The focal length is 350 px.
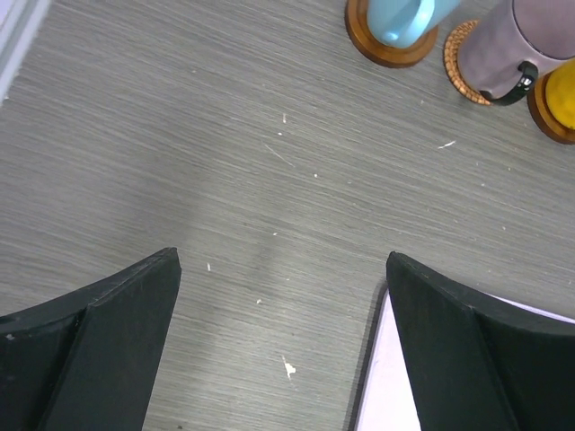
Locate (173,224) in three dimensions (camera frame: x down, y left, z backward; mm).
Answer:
(7, 105, -325)

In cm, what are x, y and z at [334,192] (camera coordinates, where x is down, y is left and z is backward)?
(-2.5, -4.8, -36.0)

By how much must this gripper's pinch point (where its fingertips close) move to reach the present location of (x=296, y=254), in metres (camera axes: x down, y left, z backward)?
(0.020, -0.011, -0.194)

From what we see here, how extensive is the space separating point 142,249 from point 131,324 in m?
0.231

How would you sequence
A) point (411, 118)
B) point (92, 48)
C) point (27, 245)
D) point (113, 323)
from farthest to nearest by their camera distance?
point (411, 118) > point (92, 48) > point (27, 245) > point (113, 323)

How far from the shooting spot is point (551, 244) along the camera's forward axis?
40.3 cm

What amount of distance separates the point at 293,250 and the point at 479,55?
0.280 m

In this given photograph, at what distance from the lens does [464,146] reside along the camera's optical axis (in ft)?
1.304

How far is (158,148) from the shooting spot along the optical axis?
33.1 cm

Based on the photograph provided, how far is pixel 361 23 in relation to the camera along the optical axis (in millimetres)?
381

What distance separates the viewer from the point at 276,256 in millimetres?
340

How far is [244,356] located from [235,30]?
0.324 m

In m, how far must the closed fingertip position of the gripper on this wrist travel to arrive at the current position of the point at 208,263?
0.193

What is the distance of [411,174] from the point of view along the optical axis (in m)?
0.380

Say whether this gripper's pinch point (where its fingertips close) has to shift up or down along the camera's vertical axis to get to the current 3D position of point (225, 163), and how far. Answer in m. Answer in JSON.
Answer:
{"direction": "up", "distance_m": 0.068}

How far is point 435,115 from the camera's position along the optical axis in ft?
1.298

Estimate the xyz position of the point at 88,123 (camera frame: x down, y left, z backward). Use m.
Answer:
(-0.086, 0.184, -0.322)

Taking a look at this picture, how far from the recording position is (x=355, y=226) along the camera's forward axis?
0.359 m

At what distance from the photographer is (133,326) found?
4.09 inches

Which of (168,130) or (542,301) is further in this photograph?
(542,301)

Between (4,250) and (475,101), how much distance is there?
49.8cm

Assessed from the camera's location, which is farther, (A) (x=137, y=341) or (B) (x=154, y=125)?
(B) (x=154, y=125)

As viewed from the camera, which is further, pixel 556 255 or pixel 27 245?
pixel 556 255

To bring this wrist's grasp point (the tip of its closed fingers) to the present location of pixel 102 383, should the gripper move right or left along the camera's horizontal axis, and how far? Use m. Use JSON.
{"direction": "left", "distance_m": 0.044}

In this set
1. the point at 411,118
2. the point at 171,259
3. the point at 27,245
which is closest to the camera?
the point at 171,259

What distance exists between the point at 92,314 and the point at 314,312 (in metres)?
0.276

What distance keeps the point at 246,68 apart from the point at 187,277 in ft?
0.711
